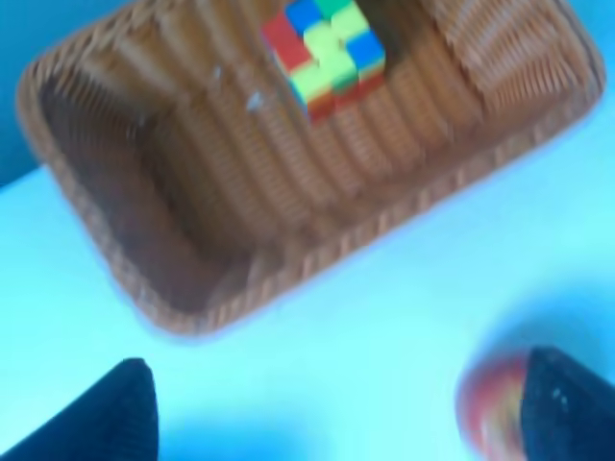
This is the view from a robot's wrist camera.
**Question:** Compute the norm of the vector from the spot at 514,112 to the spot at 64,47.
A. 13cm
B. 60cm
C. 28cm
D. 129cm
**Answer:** C

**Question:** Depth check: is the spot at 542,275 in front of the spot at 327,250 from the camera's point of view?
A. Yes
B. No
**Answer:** B

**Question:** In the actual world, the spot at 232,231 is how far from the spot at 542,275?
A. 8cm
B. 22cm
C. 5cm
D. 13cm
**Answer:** B

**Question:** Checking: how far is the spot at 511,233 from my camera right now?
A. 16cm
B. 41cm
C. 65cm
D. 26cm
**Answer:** B

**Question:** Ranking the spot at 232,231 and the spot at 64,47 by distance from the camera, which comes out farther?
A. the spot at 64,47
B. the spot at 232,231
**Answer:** B

